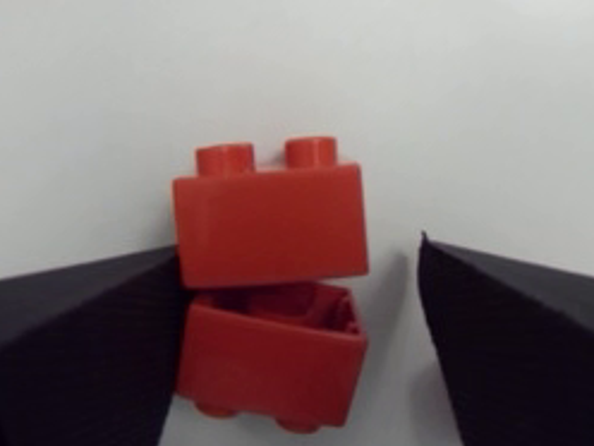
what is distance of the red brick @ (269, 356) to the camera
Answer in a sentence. The camera is 9.4 centimeters from the red brick @ (269, 356).
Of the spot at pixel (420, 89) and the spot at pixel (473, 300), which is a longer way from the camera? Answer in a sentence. The spot at pixel (420, 89) is farther.
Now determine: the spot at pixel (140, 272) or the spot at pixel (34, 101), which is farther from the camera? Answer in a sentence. The spot at pixel (34, 101) lies farther out.
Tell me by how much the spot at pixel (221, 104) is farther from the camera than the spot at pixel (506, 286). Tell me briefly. Approximately 4.5 centimeters.
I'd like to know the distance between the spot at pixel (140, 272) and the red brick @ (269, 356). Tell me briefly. About 2.8 centimeters, straight-line.
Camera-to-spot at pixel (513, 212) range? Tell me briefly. Maybe 12.0 centimeters.
